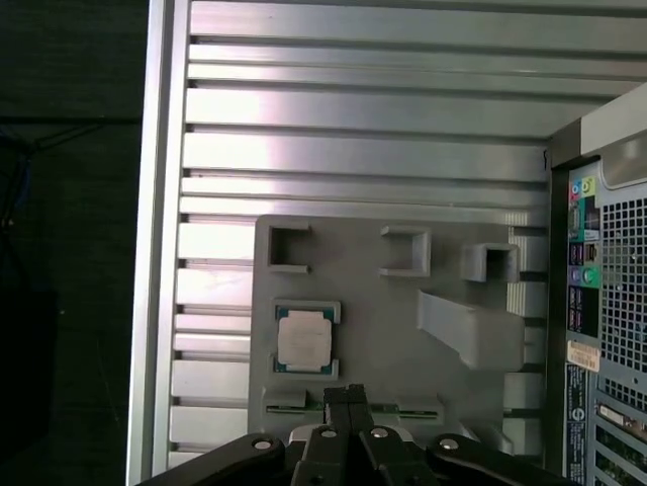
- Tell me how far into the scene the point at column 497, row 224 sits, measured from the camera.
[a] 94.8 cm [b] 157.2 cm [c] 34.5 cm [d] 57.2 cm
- c
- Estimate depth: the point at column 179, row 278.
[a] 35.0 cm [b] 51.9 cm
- a
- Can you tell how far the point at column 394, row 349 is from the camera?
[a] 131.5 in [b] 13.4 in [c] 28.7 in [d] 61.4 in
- b
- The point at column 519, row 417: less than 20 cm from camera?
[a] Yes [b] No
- b
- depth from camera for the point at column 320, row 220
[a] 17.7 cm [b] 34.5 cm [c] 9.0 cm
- b
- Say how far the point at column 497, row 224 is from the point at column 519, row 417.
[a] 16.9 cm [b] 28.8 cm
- a
